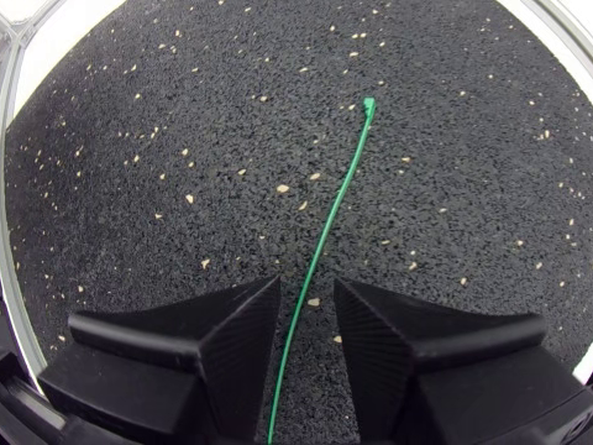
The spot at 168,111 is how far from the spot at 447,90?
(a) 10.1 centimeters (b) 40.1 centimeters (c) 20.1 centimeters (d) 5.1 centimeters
(c) 20.1 centimeters
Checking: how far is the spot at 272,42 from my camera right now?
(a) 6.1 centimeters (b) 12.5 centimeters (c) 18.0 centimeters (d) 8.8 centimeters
(c) 18.0 centimeters
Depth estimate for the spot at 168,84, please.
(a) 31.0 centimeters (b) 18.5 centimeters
(b) 18.5 centimeters
